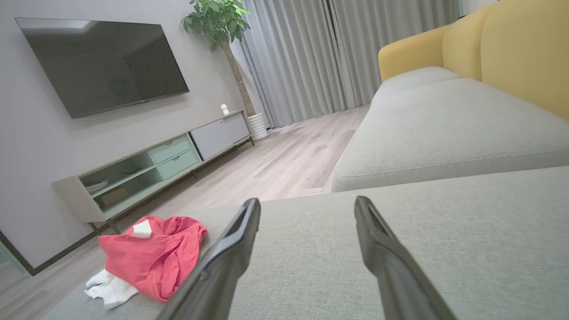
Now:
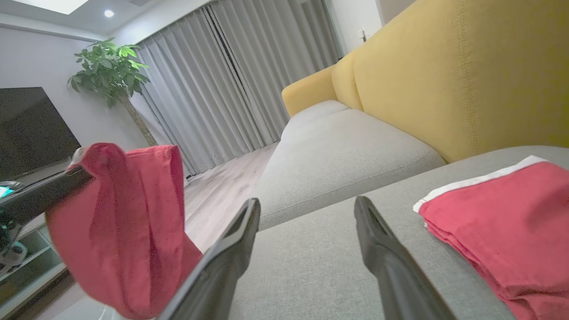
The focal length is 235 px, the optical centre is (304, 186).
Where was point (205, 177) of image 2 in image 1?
[283, 132]
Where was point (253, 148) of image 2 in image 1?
[333, 110]
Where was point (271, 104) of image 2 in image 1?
[362, 65]
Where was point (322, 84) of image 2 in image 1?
[428, 47]
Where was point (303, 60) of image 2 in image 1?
[410, 17]
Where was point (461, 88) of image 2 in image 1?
out of view
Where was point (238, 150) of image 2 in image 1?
[317, 110]
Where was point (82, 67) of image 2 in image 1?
[193, 9]
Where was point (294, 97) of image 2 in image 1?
[391, 59]
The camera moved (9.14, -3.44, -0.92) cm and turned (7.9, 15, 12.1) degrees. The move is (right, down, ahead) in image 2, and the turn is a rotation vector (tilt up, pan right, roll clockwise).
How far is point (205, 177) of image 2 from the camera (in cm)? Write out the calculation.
In image 1: (283, 132)
Lens distortion: small
Corrected for the turn = (283, 132) rotated by (-7.9, -15, -12.1) degrees = (211, 175)
Shift in x = 211 − 205 = 6 px, too small to triangulate
Depth by eye ≈ 332.4 cm
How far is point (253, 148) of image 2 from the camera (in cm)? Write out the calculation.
In image 1: (333, 110)
Lens distortion: small
Corrected for the turn = (333, 110) rotated by (-7.9, -15, -12.1) degrees = (259, 146)
Shift in x = 259 − 253 = 6 px, too small to triangulate
Depth by eye ≈ 375.4 cm
